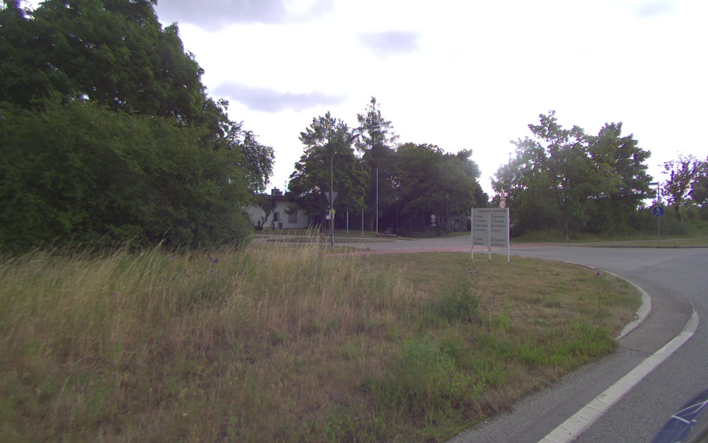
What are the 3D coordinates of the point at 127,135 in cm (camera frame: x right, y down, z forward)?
(-617, -225, 1115)

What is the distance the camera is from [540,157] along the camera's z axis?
3155 centimetres

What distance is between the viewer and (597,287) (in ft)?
26.1

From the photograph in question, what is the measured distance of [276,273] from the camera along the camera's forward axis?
298 inches

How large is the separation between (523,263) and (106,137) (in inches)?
474

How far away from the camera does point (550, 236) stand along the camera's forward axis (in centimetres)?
3243

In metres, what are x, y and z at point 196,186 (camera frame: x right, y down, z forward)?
(-4.31, -0.92, 11.22)

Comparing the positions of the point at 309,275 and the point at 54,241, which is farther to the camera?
the point at 54,241

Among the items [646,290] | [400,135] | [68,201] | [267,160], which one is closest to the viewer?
[646,290]

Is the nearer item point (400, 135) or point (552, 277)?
point (552, 277)

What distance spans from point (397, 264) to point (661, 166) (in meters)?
44.4

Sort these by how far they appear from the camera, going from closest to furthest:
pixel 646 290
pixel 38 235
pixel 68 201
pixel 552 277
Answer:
pixel 646 290
pixel 552 277
pixel 38 235
pixel 68 201

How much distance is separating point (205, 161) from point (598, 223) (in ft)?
111

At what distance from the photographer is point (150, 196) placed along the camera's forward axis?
10884 millimetres

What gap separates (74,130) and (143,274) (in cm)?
604

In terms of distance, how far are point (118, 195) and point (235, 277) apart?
5.80 metres

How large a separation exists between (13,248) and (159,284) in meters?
6.21

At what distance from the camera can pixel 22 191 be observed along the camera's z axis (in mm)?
9979

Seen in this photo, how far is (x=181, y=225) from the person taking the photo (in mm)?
11316

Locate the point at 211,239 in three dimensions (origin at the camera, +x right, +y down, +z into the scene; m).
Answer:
(-4.22, 0.52, 12.13)

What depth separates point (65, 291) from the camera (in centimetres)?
552

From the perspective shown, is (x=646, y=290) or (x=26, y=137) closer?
(x=646, y=290)

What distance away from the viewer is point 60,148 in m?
10.1
